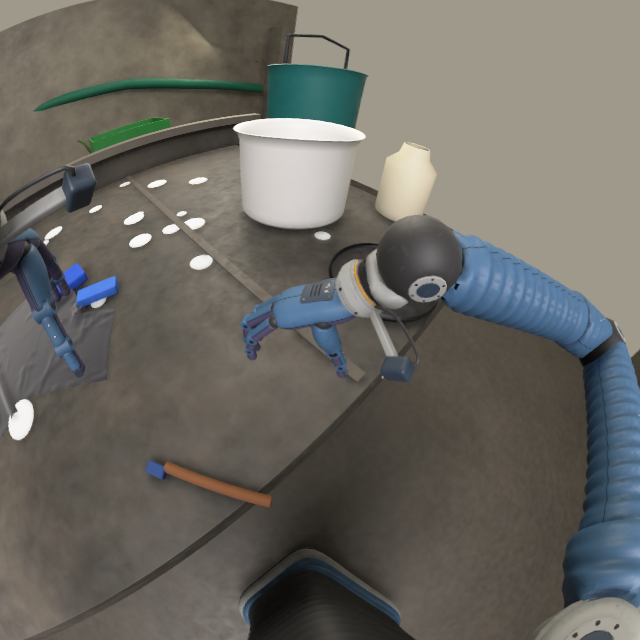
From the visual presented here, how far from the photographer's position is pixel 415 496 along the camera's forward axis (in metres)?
1.036

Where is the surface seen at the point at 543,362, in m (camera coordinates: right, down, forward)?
(1.787, 0.340, 1.658)

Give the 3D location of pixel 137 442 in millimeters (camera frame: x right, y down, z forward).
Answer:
(-323, 217, 375)

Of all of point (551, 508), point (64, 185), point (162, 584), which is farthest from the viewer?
point (551, 508)

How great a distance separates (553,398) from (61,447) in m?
2.516

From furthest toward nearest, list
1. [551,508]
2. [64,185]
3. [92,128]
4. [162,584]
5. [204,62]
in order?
[204,62], [92,128], [551,508], [162,584], [64,185]

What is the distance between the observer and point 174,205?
0.918m

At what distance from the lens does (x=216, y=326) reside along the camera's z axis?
566 mm

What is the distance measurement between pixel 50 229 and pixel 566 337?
177.4cm

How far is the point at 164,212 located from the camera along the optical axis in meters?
0.863

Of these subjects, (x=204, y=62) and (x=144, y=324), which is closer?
(x=144, y=324)

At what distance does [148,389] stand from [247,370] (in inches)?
8.09

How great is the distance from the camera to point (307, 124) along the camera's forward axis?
0.874 m

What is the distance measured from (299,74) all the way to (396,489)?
1.977m

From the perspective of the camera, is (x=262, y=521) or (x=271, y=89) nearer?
(x=262, y=521)

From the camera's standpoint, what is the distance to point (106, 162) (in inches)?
39.48

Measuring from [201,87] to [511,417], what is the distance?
377.8cm

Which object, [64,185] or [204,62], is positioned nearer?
[64,185]

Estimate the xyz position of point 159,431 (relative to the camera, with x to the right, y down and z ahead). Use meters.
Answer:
(-0.284, 0.197, 0.399)

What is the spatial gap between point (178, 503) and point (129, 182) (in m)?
1.506

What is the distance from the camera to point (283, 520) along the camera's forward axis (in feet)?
3.041

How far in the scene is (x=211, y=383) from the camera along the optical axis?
47.8cm

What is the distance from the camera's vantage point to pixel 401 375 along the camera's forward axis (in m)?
0.220
